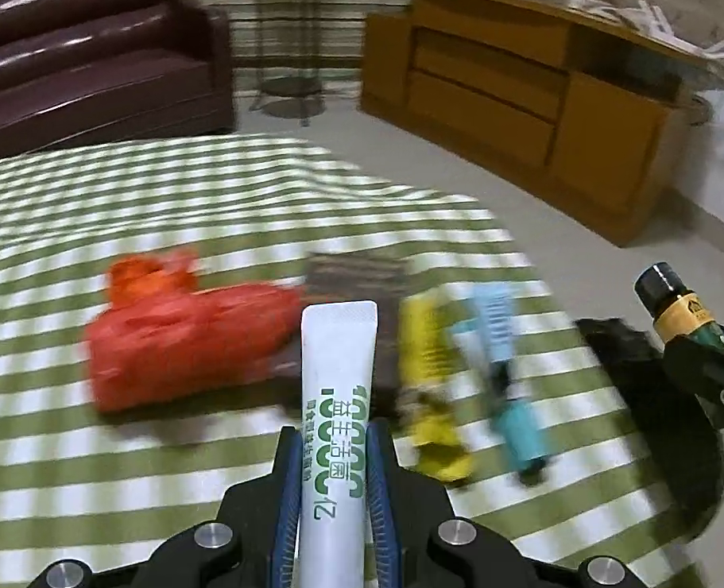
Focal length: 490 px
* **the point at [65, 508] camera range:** 15 centimeters
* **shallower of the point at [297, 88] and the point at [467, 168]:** The point at [467, 168]
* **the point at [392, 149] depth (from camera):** 184 centimeters
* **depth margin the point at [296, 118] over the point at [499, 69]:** 54 centimeters
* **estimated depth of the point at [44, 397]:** 19 centimeters
